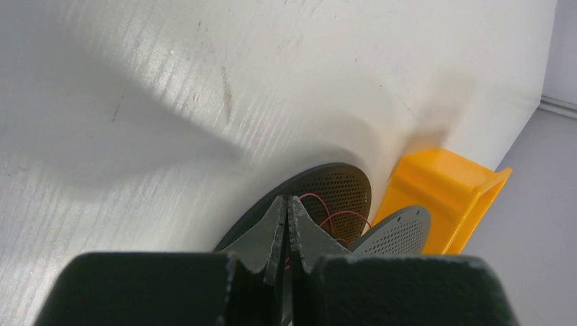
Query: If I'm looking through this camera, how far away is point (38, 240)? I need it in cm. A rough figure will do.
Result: 11
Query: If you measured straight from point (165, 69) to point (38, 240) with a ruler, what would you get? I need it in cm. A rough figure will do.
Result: 8
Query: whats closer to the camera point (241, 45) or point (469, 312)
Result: point (469, 312)
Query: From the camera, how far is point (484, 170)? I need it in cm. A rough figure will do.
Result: 32
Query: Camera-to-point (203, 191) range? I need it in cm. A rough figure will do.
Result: 15
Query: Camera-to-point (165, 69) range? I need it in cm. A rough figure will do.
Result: 11
